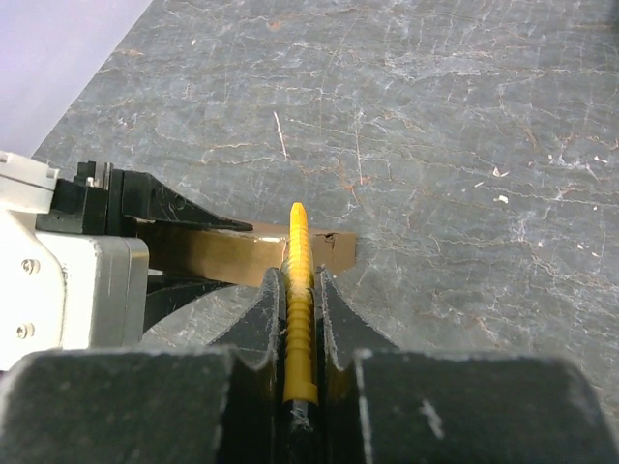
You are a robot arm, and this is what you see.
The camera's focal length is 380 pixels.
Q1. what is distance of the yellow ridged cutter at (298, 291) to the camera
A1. 124 millimetres.

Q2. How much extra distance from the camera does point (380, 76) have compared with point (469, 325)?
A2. 104 millimetres.

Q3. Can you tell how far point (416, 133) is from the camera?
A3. 357 millimetres.

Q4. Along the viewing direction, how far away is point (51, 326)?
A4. 115 millimetres.

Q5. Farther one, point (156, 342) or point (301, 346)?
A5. Point (156, 342).

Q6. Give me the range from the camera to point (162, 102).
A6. 504 millimetres.

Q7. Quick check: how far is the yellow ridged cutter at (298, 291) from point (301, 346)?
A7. 26 millimetres.

